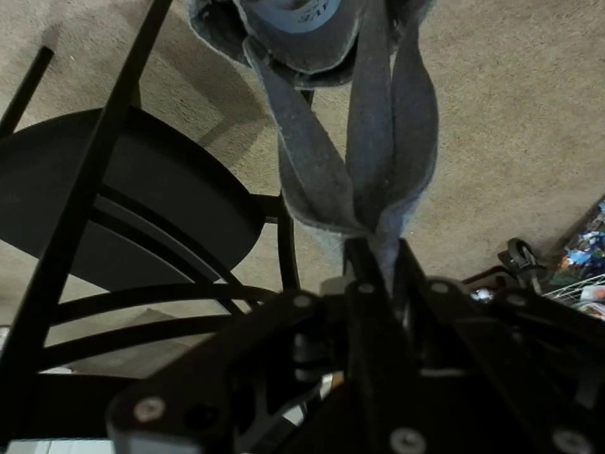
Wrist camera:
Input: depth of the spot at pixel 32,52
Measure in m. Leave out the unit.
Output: 1.065
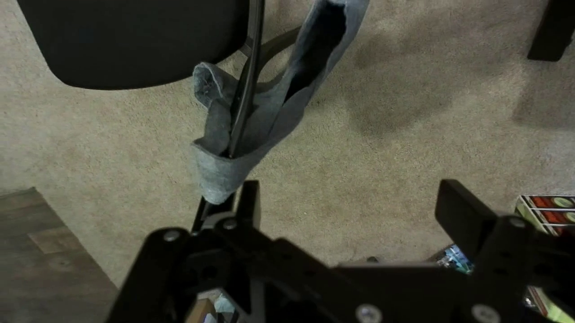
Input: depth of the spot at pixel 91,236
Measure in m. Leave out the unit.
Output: 1.681
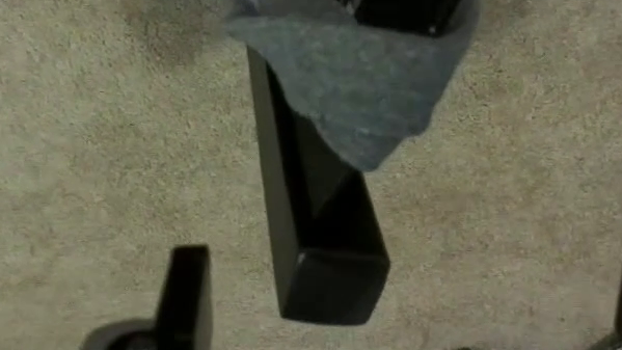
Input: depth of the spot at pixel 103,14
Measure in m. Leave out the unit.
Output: 1.114
